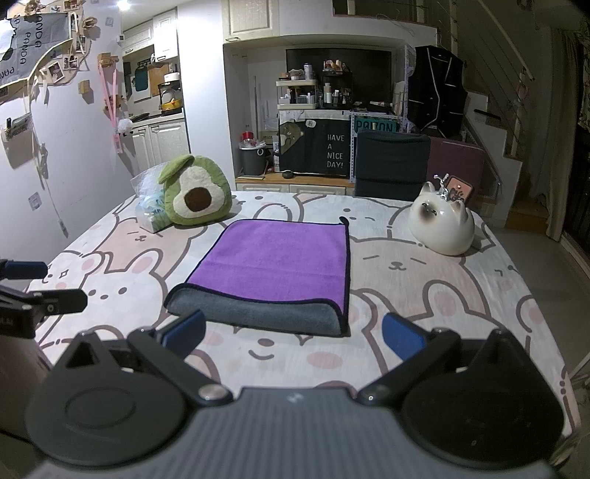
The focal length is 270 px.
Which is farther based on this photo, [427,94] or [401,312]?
[427,94]

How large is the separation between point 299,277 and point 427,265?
0.852 ft

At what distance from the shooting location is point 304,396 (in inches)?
2.19

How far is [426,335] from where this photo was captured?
0.09 metres

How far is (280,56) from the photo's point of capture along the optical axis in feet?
6.83

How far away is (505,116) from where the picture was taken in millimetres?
1550

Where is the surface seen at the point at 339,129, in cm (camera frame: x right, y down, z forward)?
(35.8, -97.9, 205.9)

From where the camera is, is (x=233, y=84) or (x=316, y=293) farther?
(x=233, y=84)

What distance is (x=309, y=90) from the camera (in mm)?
1998

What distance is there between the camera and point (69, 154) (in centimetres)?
80.0

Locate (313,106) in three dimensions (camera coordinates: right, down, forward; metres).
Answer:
(0.149, -1.173, 2.019)

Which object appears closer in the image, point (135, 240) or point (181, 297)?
point (181, 297)

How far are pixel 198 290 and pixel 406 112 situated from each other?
2.00 m

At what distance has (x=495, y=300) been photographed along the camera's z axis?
1.336 feet

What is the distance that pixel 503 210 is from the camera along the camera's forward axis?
78.41 inches

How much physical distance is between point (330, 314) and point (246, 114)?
2474 millimetres

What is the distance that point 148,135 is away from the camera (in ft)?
7.55

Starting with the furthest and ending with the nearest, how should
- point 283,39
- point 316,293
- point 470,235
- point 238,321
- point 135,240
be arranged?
point 283,39 > point 135,240 > point 470,235 > point 316,293 > point 238,321

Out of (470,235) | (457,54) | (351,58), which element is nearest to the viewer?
(470,235)

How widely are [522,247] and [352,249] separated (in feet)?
7.47

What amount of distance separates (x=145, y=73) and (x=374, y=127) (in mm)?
2626

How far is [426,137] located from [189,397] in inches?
56.57

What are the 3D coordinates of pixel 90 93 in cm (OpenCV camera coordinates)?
(-90.9, -69.9, 81.0)
